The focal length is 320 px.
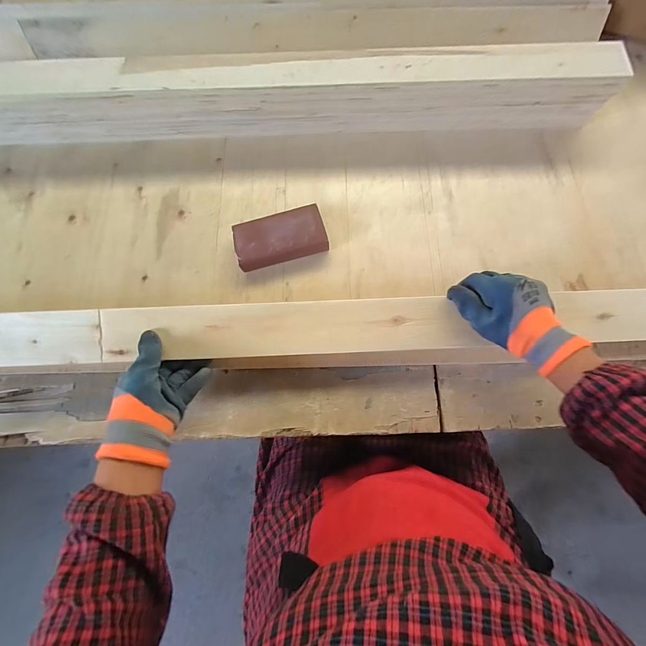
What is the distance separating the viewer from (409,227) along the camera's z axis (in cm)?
50.9

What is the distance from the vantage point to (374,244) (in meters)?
0.50

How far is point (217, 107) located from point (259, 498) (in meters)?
0.65

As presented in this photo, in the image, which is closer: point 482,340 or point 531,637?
point 531,637

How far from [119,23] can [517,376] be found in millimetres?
928

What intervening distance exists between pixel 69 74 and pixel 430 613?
76.8cm

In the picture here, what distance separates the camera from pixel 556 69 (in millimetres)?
465

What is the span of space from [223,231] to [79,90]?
30.5cm

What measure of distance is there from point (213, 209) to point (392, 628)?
0.55m

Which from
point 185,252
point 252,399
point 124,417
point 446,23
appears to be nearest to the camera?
point 124,417

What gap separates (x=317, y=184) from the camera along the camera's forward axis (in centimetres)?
53.5

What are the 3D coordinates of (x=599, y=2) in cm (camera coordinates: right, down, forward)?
(49.0, -56.8, 54.8)

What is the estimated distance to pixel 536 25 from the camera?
21.83 inches

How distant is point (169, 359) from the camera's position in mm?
420

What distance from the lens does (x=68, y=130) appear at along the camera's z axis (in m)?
0.56

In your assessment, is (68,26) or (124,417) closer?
(124,417)

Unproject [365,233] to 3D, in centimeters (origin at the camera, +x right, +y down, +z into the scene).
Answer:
(6.8, -14.4, 50.9)

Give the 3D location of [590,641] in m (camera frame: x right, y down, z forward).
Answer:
(0.157, 0.187, 0.189)

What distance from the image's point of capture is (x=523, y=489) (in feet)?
3.28

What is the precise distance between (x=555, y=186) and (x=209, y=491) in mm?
1174

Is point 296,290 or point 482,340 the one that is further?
point 296,290

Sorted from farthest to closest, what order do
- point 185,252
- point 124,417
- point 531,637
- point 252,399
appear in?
point 185,252 → point 252,399 → point 124,417 → point 531,637

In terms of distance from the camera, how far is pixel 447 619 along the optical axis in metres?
0.19
